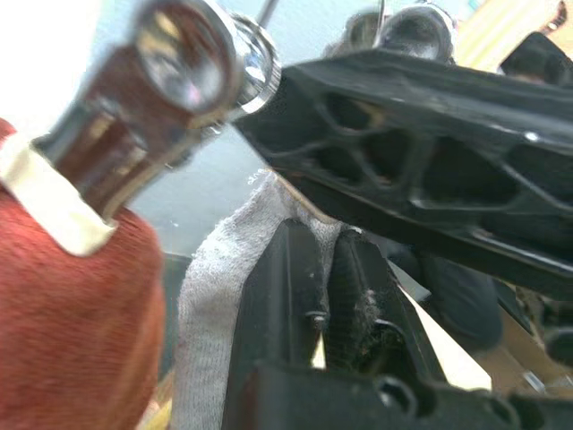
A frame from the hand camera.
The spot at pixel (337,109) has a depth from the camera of 0.062 m.
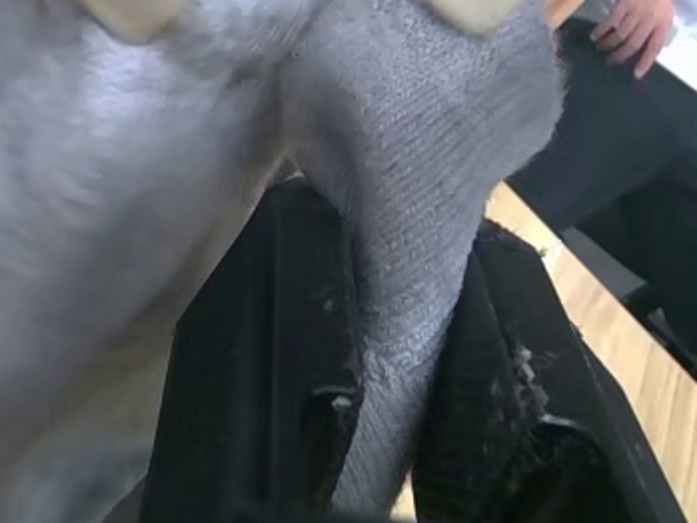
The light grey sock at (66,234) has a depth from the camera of 0.078 m.
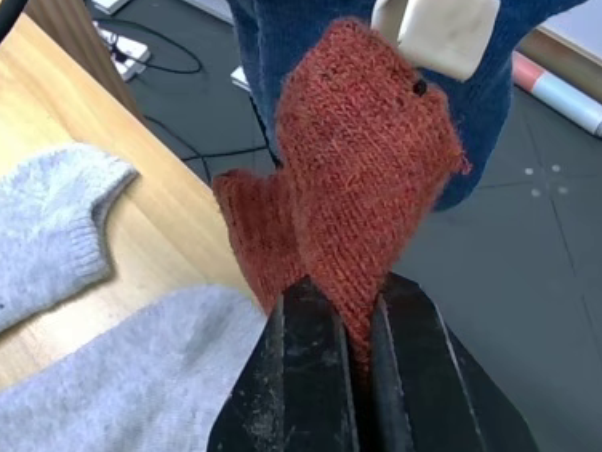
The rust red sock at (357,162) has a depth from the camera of 0.088 m.
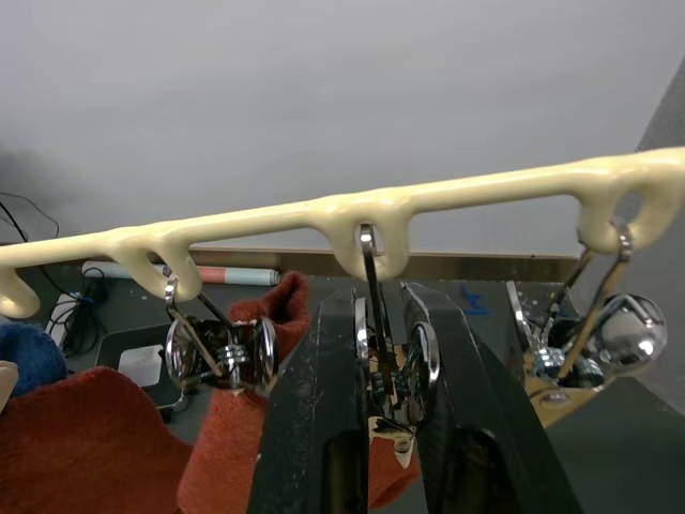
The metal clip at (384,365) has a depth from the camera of 0.091 m.
